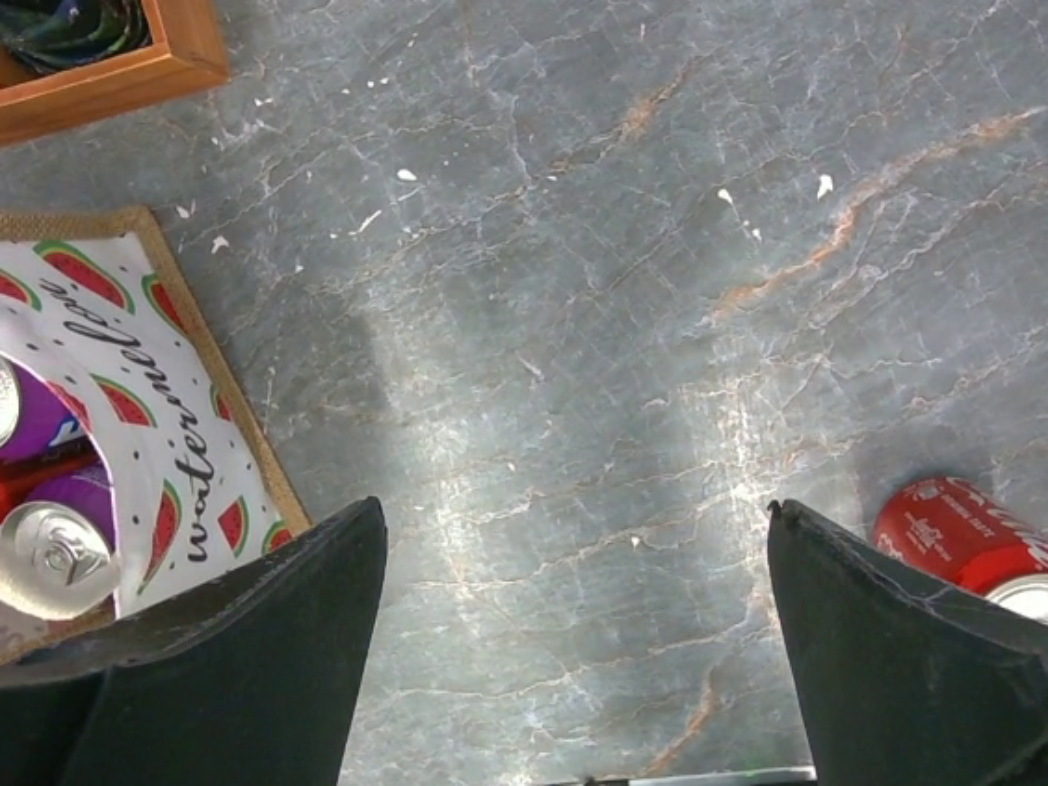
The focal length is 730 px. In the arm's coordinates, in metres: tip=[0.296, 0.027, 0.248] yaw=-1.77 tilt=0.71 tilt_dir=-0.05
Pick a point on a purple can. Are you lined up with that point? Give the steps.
Purple can: at (32, 422)
Where the gripper would land if lowered straight down: (634, 388)
Gap right in the image ≈ -0.248 m
Gap up in the image ≈ -0.005 m
Image right, in the arm's axes = (cos(yaw), sin(yaw)) = (cos(-1.77), sin(-1.77)) = (-0.198, -0.980)
Image up, in the arm's axes = (-sin(yaw), cos(yaw)) = (0.980, -0.198)
Move = gap right × image right + gap up × image up = -0.248 × (-0.198, -0.980) + (-0.005) × (0.980, -0.198) = (0.044, 0.244) m
Target = tip + move = (0.296, 0.027) + (0.044, 0.244) = (0.340, 0.271) m
Length of the move = √(0.044² + 0.244²) = 0.248 m
Lined up (within 0.02 m)? 0.248 ≥ 0.02, so no
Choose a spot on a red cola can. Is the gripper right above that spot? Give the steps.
Red cola can: at (937, 524)
Where the gripper would land if lowered straight down: (634, 388)
Gap right in the image ≈ 0.138 m
Gap up in the image ≈ -0.052 m
Image right, in the arm's axes = (cos(yaw), sin(yaw)) = (cos(-1.77), sin(-1.77)) = (-0.198, -0.980)
Image up, in the arm's axes = (-sin(yaw), cos(yaw)) = (0.980, -0.198)
Move = gap right × image right + gap up × image up = 0.138 × (-0.198, -0.980) + (-0.052) × (0.980, -0.198) = (-0.078, -0.125) m
Target = tip + move = (0.296, 0.027) + (-0.078, -0.125) = (0.218, -0.098) m
Length of the move = √((-0.078)² + (-0.125)²) = 0.147 m
Lined up (within 0.02 m)? 0.147 ≥ 0.02, so no
